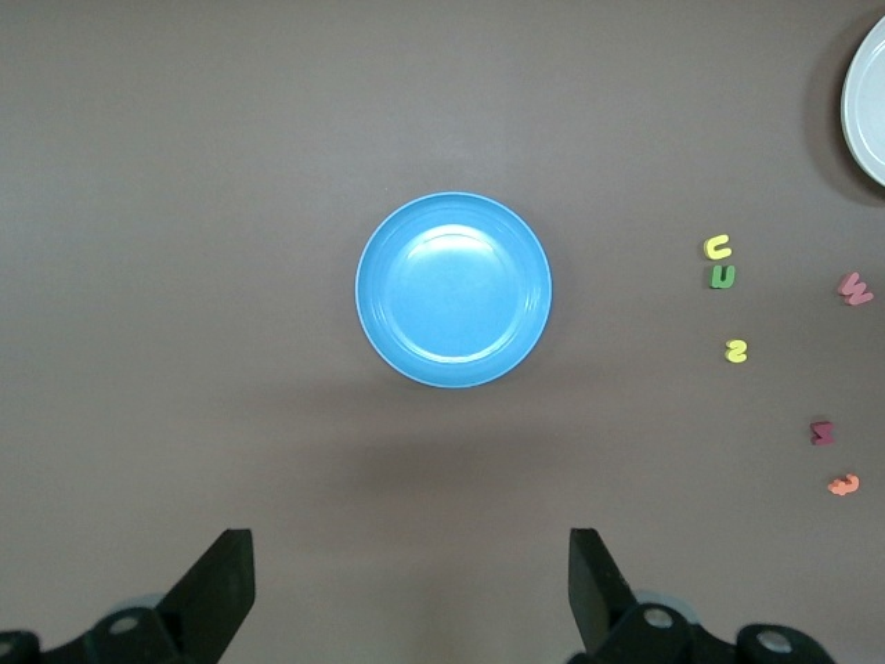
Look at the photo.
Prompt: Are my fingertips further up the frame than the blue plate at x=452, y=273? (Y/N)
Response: N

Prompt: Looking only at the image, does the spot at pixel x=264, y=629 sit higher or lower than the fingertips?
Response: lower

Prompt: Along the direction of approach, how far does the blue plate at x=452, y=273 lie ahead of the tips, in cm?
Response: 40.0 centimeters

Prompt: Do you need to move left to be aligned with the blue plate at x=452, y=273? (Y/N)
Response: N

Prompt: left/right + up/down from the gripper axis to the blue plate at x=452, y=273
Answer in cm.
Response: right: 1.6 centimeters / up: 9.5 centimeters

